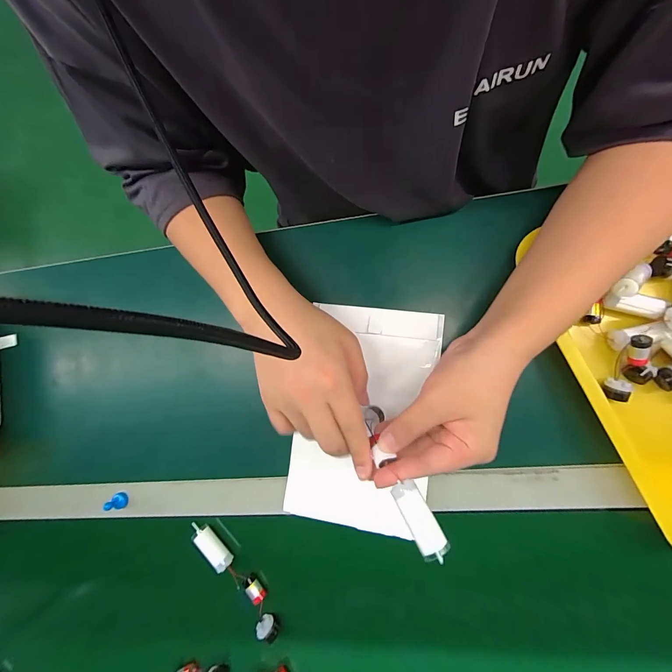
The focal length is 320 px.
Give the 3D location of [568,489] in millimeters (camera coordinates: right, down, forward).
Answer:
(233, 153, 323)

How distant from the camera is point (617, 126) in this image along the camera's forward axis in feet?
0.772

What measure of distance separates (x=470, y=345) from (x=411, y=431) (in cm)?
8.4

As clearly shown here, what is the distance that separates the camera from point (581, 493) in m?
0.319

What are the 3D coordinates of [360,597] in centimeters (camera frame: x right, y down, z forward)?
(3.2, 34.1, 42.1)

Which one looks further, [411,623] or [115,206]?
[115,206]

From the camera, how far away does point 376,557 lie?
455mm

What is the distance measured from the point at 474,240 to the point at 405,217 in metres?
0.080

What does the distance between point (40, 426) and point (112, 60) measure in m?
0.443

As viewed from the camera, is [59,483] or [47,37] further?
[59,483]

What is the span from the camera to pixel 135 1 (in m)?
0.193

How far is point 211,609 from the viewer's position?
560 millimetres

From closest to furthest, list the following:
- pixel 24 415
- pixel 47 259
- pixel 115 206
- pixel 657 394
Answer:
pixel 657 394 → pixel 24 415 → pixel 47 259 → pixel 115 206

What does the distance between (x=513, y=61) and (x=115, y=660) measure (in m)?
0.827

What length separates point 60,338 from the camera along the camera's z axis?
0.428 m

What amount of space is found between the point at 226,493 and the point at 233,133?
1.243 feet

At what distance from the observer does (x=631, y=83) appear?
0.710 feet

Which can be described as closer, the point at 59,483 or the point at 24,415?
the point at 59,483

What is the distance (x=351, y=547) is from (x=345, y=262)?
0.393 m

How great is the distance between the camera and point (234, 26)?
197 millimetres

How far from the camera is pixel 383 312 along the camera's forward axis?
36.8 cm

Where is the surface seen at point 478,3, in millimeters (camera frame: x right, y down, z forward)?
(77, -179, 174)

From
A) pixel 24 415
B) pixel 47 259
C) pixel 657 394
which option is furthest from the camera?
pixel 47 259
